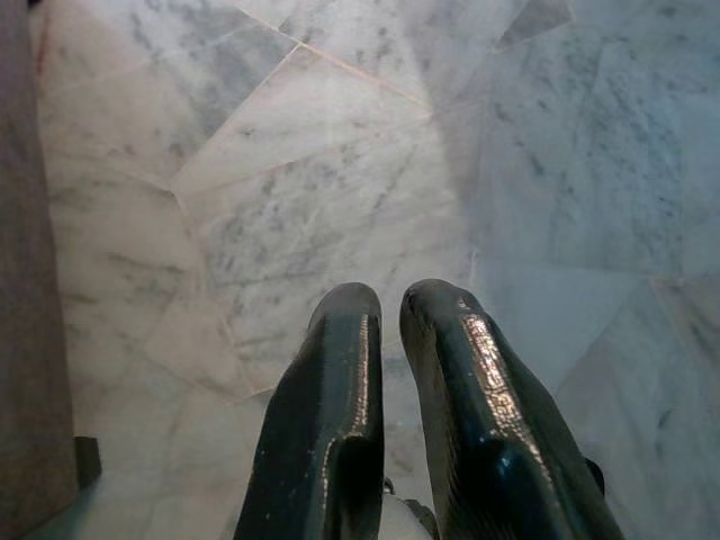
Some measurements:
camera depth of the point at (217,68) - 0.743 meters
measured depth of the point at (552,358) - 0.656 meters
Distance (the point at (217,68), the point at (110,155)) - 0.220 meters
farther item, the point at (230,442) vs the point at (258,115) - The point at (258,115)
